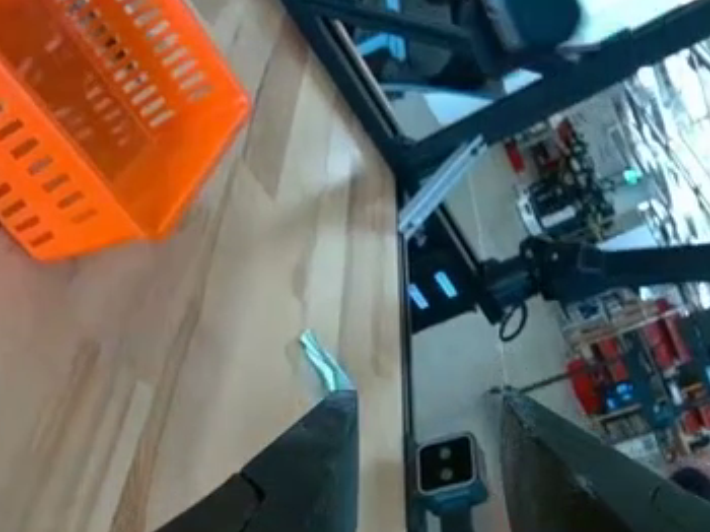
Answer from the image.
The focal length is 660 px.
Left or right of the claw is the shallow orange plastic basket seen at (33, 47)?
Compared with the jaws, the shallow orange plastic basket seen at (33, 47) is off to the left.

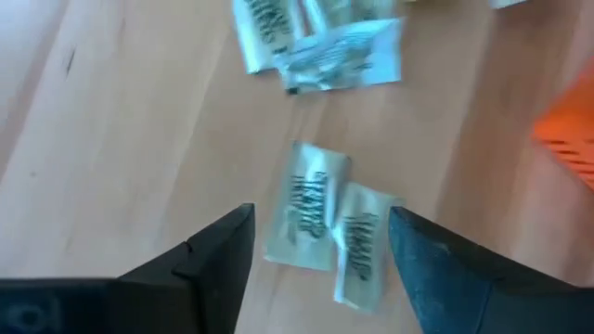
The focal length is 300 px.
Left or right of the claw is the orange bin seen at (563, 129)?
Compared with the jaws, the orange bin seen at (563, 129) is off to the right.

